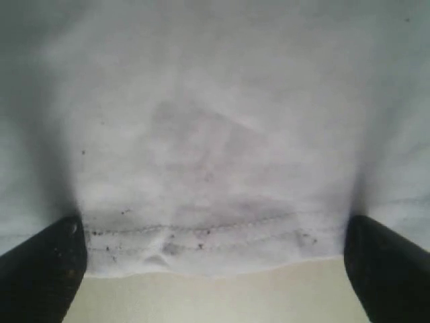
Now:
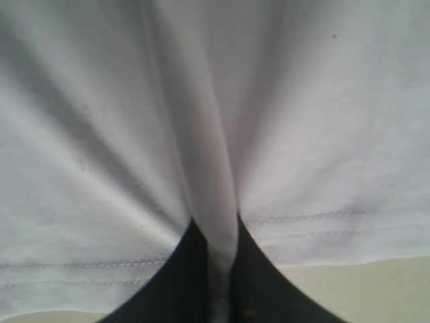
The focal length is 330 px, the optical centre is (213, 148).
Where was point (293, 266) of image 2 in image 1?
[319, 260]
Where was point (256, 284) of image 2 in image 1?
on the gripper
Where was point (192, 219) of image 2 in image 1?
moved
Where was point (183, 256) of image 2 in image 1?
on the gripper
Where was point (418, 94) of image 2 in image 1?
out of view
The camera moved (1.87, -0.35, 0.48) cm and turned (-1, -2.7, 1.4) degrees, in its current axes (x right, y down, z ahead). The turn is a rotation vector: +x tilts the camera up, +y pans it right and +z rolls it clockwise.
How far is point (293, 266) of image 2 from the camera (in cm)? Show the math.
Match in image 1: (319, 260)
Lens distortion: small
Corrected for the turn = (319, 260) rotated by (1, 2.7, -1.4) degrees = (338, 253)
Shift in x = 338 - 293 = 45 px
Pixels from centre = 338 - 213 = 125 px
Depth = (focal length * move right - pixels from centre * move ahead) / shift = (330 * 1.87 - 125 * 0.48) / 45 = (617.1 - 60) / 45 = 557.1 / 45 = 12.4 cm
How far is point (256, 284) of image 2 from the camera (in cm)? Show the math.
Match in image 1: it moves with the camera, so can't triangulate
Depth ~ 7.5 cm
